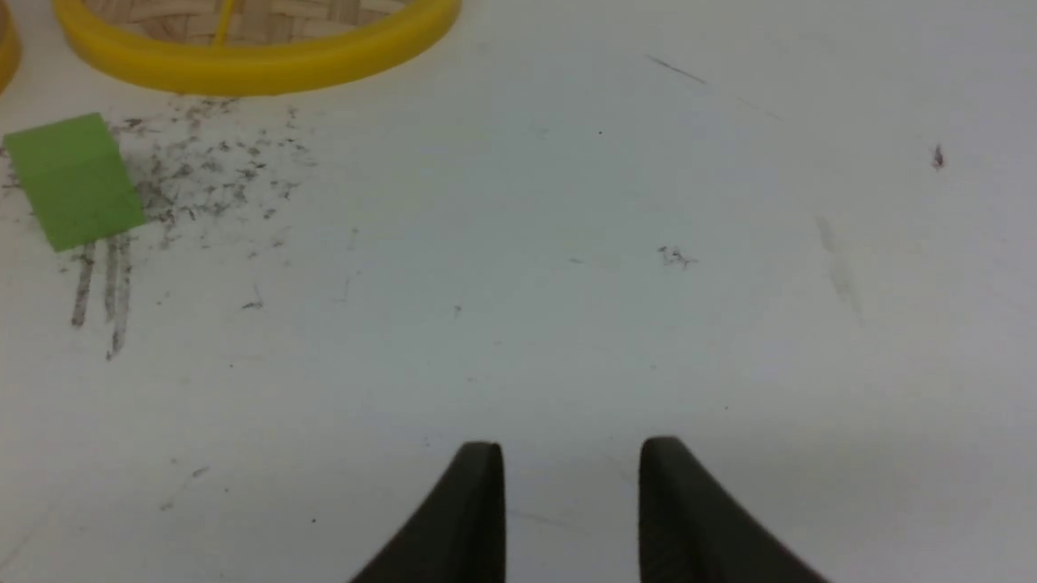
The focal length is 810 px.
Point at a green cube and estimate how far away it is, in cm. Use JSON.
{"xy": [72, 177], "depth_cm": 29.7}
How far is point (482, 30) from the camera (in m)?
0.451
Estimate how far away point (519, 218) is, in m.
0.334
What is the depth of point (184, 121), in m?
0.375
